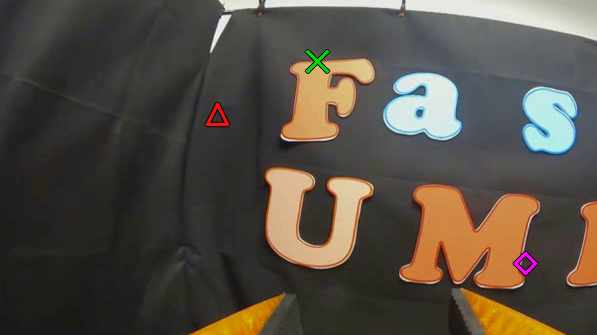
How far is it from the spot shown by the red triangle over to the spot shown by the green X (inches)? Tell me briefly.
Roughly 15.1in in a straight line.

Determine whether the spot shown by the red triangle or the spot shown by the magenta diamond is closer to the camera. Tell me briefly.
The spot shown by the magenta diamond, by the look of it.

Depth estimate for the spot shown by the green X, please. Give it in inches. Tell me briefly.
I'd estimate 39.5in.

